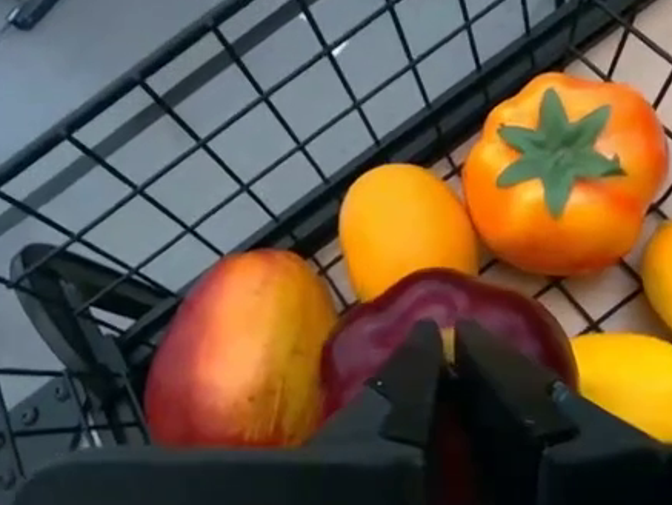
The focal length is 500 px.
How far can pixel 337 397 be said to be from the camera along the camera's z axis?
0.369 feet

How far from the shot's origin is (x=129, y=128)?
157.6 centimetres

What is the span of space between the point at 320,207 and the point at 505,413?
0.186m

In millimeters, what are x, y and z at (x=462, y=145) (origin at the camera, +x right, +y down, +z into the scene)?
(64, -54, 248)

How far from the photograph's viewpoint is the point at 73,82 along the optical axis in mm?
1726

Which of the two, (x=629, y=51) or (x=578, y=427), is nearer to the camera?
(x=578, y=427)

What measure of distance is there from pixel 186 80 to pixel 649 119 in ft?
5.104

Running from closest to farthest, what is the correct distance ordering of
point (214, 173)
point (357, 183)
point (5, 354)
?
point (357, 183)
point (214, 173)
point (5, 354)

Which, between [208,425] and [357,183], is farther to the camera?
[357,183]

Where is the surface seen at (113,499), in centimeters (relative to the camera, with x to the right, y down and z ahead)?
(-1.6, 1.8, 3.8)

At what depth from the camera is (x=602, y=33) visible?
0.242 meters

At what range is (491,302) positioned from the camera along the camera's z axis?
120 mm

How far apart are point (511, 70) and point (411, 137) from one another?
0.193 feet

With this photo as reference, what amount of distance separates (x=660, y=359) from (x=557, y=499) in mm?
138

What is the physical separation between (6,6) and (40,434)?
224.0 cm

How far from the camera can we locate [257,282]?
186 millimetres

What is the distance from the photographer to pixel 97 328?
0.839 ft

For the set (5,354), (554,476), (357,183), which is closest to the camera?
(554,476)

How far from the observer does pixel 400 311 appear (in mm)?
121

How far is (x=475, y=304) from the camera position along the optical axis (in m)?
0.120

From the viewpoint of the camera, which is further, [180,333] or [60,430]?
[60,430]

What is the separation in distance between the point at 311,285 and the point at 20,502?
15.5 cm

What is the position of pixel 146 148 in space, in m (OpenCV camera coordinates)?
(-0.538, -0.299, 1.524)
